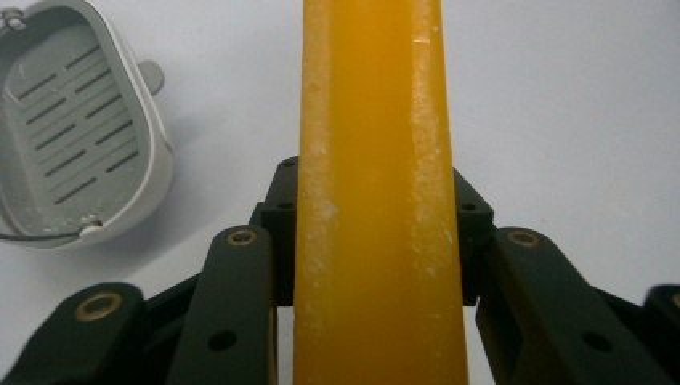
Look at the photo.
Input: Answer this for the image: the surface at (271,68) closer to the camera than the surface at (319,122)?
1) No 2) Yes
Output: 1)
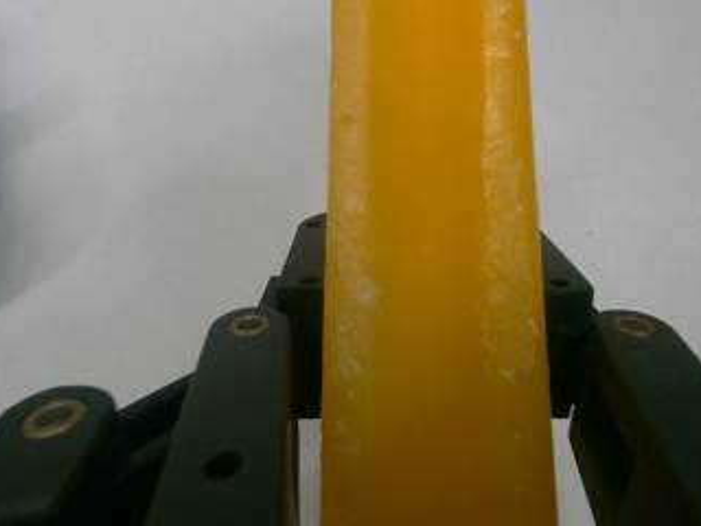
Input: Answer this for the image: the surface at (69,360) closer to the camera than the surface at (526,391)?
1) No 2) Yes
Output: 1)
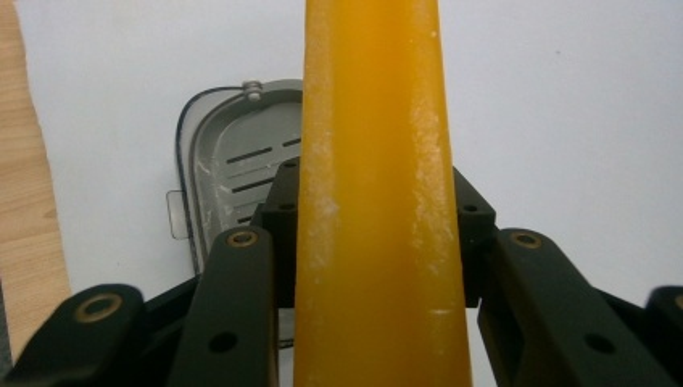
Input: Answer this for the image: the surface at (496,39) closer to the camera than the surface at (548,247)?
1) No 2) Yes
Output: 1)
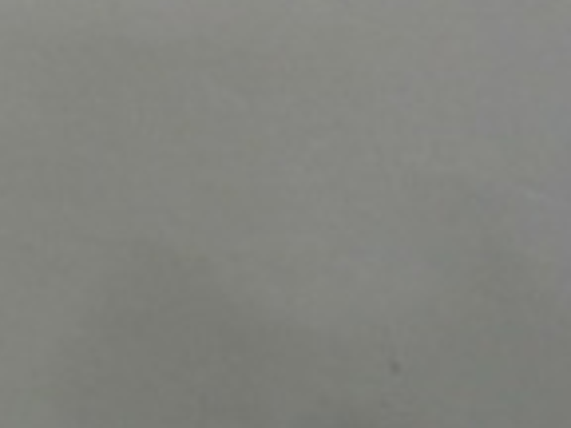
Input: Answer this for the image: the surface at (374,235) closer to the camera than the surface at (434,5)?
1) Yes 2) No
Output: 1)
